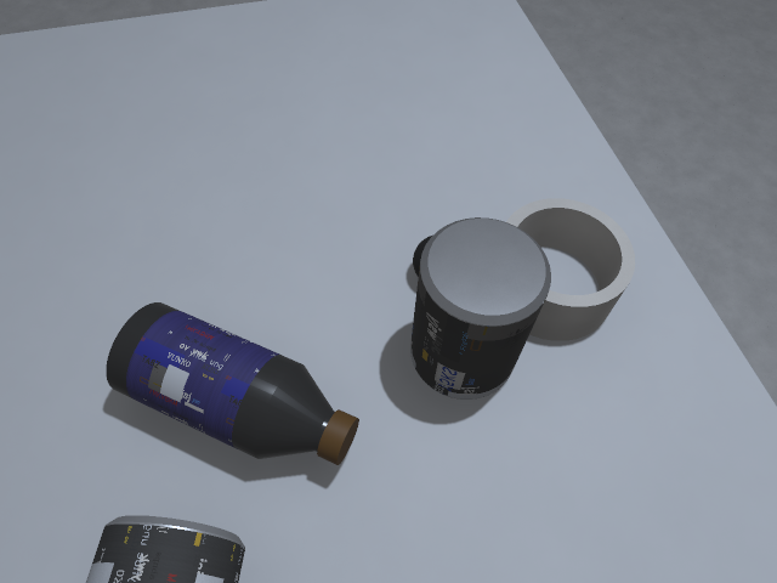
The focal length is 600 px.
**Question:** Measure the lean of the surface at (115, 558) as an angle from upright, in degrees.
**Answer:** 65

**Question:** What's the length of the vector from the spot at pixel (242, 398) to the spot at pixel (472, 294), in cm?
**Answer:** 14.3

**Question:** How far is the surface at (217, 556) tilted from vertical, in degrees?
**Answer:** 36

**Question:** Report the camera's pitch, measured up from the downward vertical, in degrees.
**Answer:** 33

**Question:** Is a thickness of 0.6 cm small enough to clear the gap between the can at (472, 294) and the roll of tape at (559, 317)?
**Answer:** yes

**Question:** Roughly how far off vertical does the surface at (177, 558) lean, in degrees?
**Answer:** 67

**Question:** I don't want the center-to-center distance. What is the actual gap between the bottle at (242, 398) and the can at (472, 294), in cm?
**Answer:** 5.7

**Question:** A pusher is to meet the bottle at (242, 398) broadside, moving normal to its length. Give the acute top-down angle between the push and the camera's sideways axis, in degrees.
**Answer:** 68

